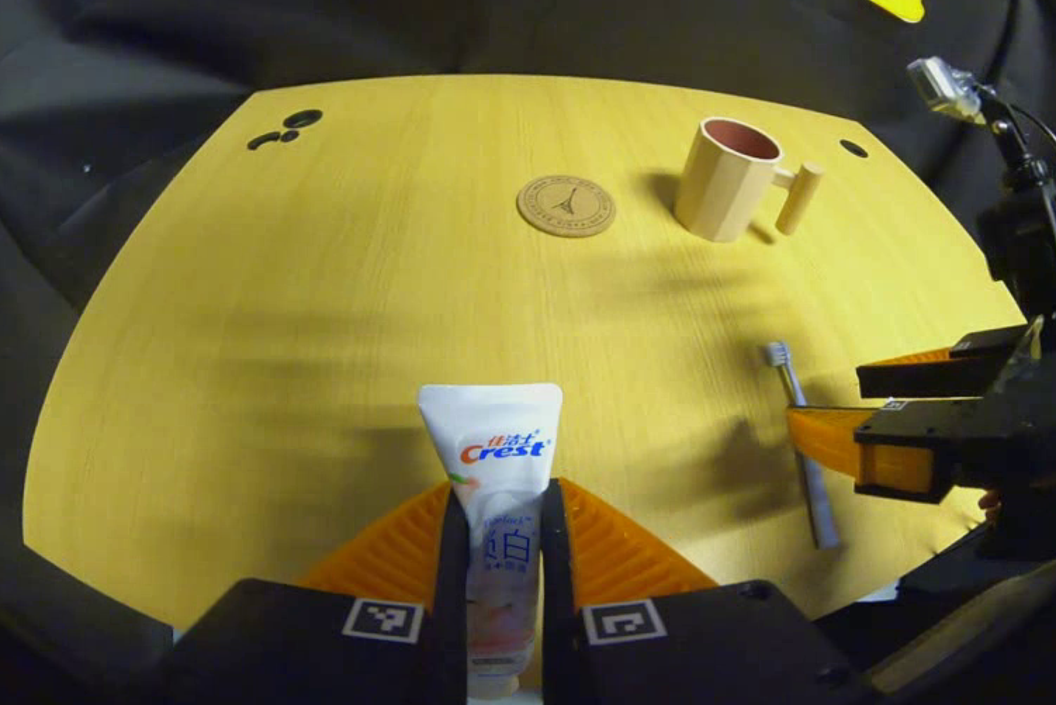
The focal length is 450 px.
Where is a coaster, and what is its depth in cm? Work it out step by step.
Position in the image: (564, 204)
Opposite edges: (517, 201), (615, 211)
Apparent span = sqrt((615 - 517)^2 + (211 - 201)^2) = 99 px
Actual span: about 9.5 cm
Distance from the camera = focal length * actual span / apparent span = 450 * 9.5 / 99 = 43.2 cm
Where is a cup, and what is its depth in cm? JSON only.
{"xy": [733, 169], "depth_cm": 33.7}
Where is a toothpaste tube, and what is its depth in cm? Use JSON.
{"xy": [490, 422], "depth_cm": 12.0}
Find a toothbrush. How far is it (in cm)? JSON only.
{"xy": [776, 348], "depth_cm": 31.3}
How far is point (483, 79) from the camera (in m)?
0.628
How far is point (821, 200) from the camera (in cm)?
47.5
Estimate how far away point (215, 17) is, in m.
0.410
